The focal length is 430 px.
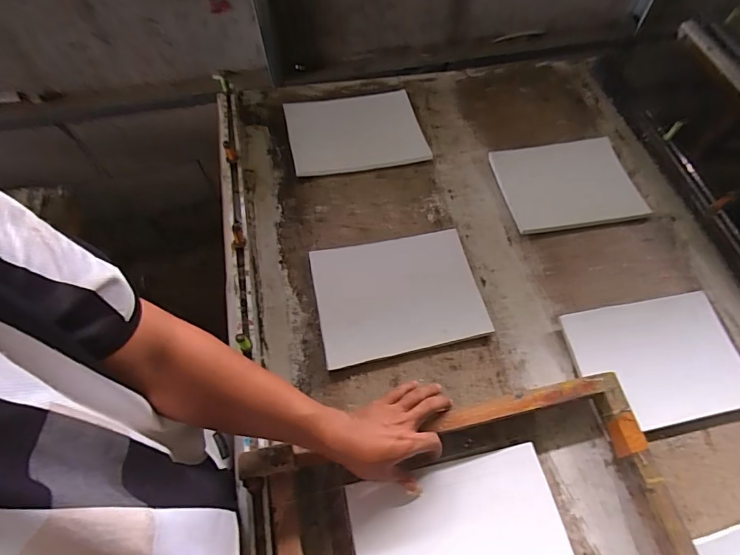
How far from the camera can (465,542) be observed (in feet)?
1.798

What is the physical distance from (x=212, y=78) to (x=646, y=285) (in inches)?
44.94

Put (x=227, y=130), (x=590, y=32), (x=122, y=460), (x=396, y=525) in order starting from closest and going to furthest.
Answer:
(x=122, y=460) < (x=396, y=525) < (x=227, y=130) < (x=590, y=32)

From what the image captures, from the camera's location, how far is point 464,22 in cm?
120.5

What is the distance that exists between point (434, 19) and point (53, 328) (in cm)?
121.0

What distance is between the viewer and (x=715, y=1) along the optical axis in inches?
44.56

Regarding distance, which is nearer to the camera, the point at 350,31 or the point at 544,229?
the point at 544,229

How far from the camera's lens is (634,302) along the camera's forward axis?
0.685m

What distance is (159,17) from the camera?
1.049m

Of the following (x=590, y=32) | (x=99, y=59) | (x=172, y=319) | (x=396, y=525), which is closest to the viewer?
(x=172, y=319)

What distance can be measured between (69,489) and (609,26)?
155.4 cm

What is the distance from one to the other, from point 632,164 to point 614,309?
365mm

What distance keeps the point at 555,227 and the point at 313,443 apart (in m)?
0.564

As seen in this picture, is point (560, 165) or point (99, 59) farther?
point (99, 59)

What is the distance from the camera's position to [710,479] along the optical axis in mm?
577

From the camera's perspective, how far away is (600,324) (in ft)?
2.209

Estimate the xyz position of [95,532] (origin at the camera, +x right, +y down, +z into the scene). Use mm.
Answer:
(-171, 161, 286)

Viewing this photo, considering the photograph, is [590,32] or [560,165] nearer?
[560,165]

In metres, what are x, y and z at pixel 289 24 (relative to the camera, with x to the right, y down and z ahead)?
(-0.202, -0.654, 1.134)

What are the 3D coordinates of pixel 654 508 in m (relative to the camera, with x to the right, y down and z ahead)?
(0.366, 0.297, 0.526)

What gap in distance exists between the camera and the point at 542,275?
2.404ft

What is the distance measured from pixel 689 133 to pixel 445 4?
823mm

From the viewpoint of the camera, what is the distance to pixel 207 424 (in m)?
0.475
